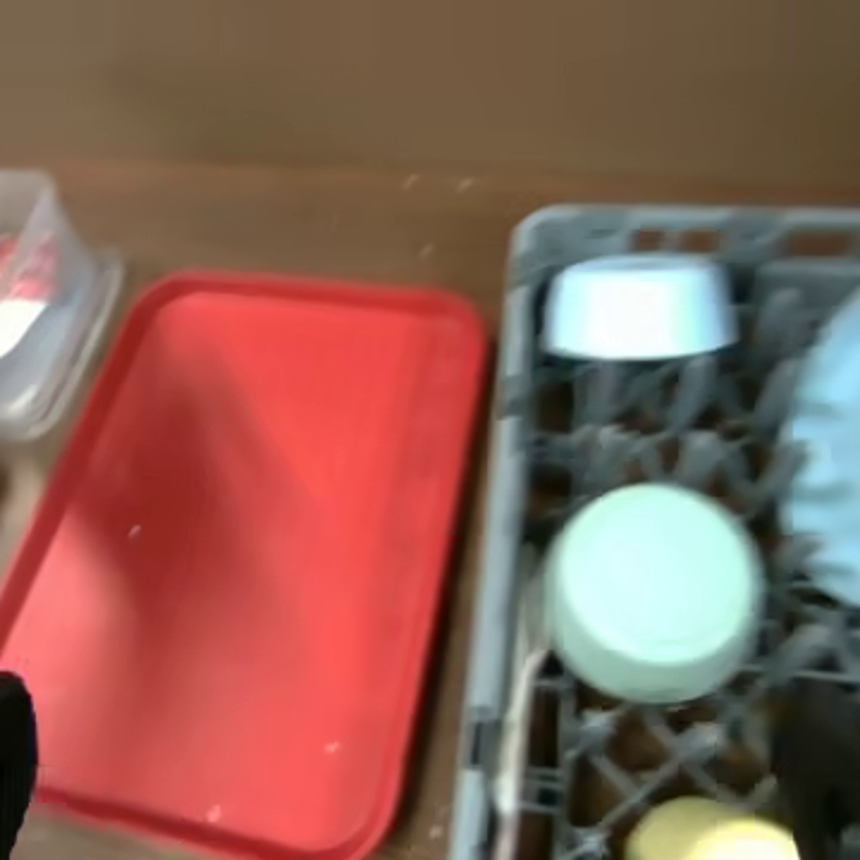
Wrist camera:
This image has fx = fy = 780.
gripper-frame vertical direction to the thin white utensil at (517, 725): down
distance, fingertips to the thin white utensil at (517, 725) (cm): 34
